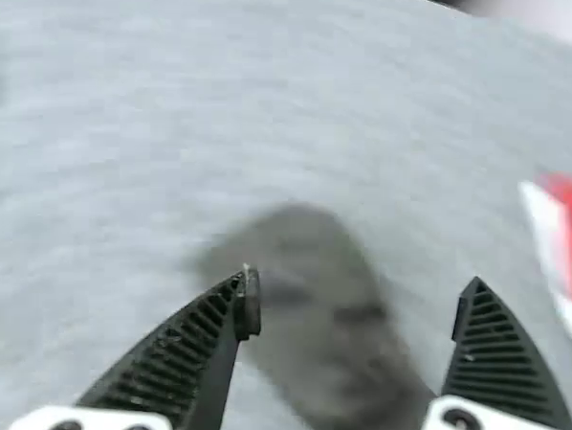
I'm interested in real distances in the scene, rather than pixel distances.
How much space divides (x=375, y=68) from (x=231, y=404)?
309mm

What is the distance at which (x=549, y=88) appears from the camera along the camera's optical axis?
451 millimetres

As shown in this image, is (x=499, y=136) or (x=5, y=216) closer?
(x=5, y=216)

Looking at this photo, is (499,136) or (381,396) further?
(499,136)

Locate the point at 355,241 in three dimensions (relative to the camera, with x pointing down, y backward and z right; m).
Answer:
(0.020, -0.331, 0.052)

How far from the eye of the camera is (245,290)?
0.119 m

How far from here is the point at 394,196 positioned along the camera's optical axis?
355 millimetres

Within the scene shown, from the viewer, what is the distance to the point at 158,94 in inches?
13.40

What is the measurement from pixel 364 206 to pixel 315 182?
4.4 centimetres

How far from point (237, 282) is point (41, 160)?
243mm

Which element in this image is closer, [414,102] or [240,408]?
[240,408]

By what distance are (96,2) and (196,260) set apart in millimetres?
239

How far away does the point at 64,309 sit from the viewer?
26.8 cm

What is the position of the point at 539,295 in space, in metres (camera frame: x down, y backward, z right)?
(0.063, -0.351, 0.201)

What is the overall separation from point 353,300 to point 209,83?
205 millimetres

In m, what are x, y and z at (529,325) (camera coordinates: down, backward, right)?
(0.084, -0.339, 0.186)

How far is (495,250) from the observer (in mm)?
358

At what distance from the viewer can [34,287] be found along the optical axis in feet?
0.880

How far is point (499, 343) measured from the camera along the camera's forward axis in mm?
97

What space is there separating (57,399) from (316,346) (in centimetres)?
16.0

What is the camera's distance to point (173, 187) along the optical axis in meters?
0.314
